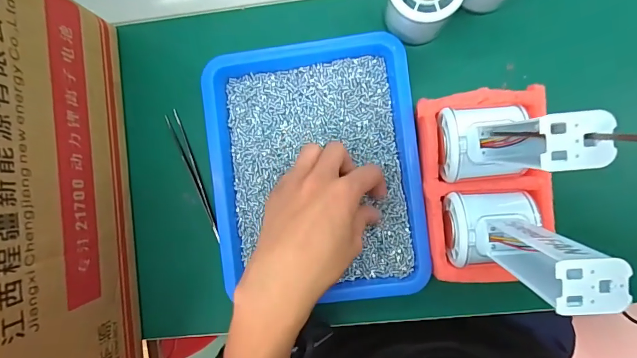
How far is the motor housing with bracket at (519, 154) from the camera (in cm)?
23.2
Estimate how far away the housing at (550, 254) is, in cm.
23.2
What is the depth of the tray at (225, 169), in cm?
32.7
